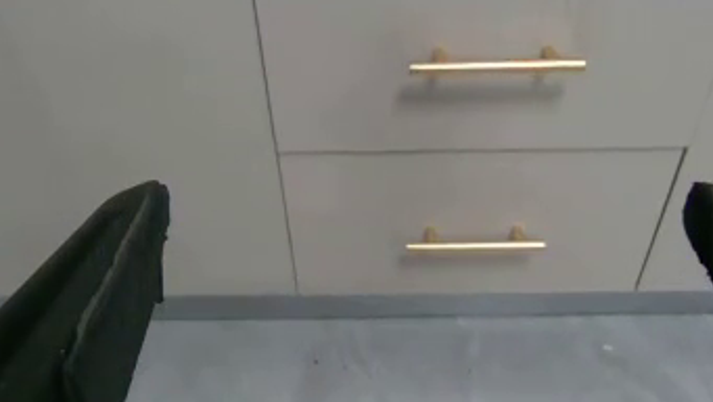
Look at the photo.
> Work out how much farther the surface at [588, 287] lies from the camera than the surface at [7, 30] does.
24.0 cm
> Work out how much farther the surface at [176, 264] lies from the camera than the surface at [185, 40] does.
21.3 cm
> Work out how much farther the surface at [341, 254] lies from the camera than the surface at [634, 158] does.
11.1 cm
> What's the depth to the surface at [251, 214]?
78.3 cm
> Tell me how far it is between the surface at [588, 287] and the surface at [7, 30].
71.1 cm
